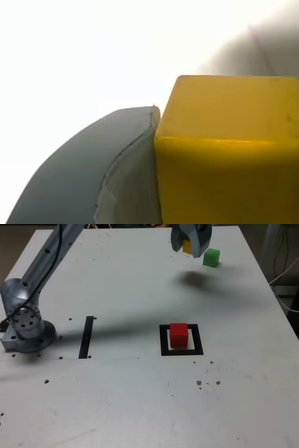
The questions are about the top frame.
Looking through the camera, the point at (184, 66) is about 9 inches away.
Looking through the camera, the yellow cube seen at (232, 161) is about 4 inches away.
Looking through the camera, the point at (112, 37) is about 9 inches away.
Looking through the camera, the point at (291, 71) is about 8 inches away.
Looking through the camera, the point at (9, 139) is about 11 inches away.
